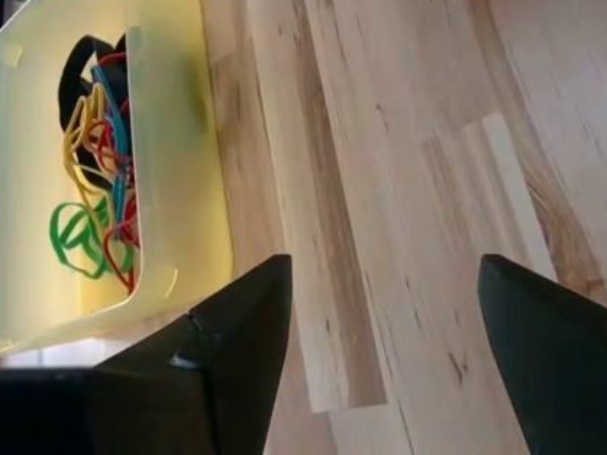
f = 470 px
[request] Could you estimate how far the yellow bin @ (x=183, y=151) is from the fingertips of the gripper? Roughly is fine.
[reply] About 20 cm from the yellow bin @ (x=183, y=151).
